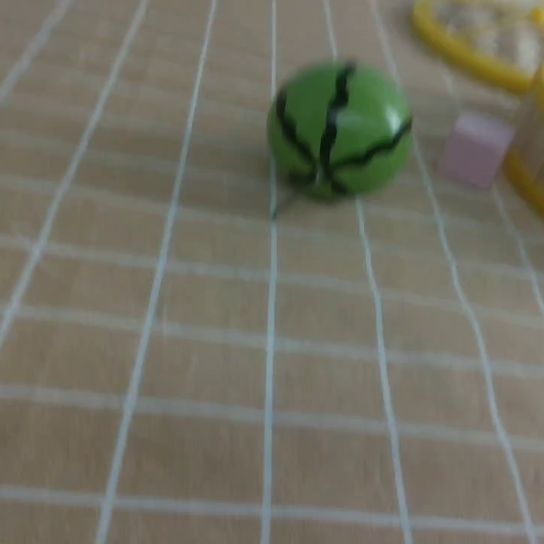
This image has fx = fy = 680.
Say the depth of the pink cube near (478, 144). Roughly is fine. 41 cm
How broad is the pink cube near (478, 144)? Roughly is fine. 4 cm
